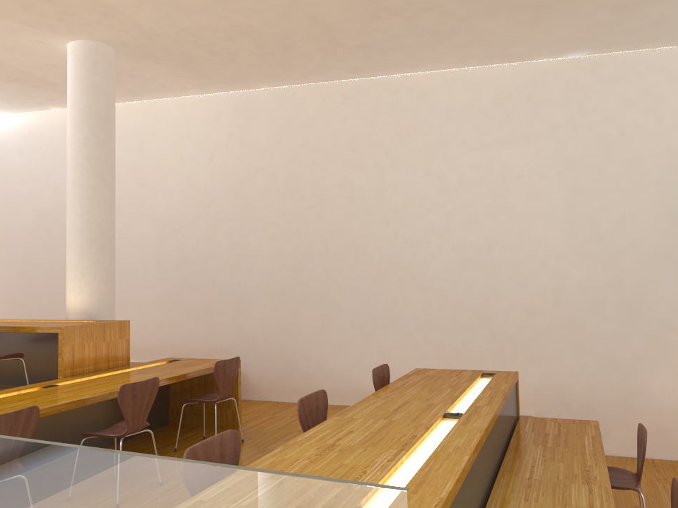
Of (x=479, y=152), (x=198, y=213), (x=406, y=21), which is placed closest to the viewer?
(x=406, y=21)

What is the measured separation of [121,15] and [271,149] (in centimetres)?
217

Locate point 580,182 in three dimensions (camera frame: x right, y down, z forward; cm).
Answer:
(224, -66, 582)

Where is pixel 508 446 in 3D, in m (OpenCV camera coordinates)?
(1.00, 1.14, 3.72)

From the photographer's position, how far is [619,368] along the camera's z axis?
5.65 m

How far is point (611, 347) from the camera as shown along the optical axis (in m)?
5.68

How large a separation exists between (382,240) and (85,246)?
2.86 meters

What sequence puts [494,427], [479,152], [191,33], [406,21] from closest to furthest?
[494,427] → [406,21] → [191,33] → [479,152]

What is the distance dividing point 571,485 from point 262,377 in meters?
4.34

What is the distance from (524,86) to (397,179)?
1.50 meters

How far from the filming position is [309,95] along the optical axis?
6.80 metres

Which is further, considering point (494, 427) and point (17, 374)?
point (17, 374)

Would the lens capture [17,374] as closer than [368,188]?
Yes

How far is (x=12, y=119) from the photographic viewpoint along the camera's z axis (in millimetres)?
8301

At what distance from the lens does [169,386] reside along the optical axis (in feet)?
18.9

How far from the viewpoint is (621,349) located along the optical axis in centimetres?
565

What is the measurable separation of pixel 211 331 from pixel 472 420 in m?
4.60

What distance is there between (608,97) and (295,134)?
314 centimetres

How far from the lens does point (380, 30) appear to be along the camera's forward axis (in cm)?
543

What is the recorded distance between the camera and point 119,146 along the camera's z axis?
25.2 feet

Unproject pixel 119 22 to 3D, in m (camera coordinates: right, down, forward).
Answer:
(-1.90, -2.01, 5.40)

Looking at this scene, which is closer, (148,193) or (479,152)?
(479,152)

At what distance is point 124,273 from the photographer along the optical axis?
24.8 feet
